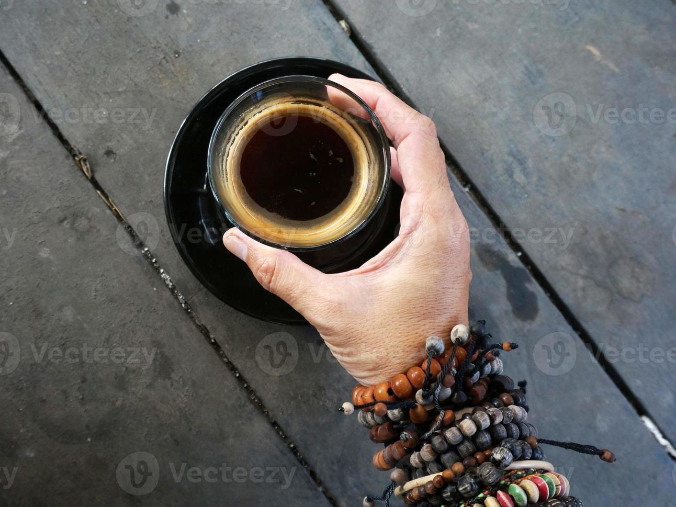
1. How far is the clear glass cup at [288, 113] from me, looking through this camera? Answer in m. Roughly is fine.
Somewhere near 0.33 meters.
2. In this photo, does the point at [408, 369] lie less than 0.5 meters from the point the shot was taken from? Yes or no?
Yes
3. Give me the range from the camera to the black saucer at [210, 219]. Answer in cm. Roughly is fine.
Its depth is about 36 centimeters.
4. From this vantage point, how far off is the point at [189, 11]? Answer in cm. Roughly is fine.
Roughly 41 centimeters.
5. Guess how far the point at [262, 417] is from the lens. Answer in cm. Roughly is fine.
Close to 41 centimeters.
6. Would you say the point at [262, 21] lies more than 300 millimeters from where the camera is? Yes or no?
Yes
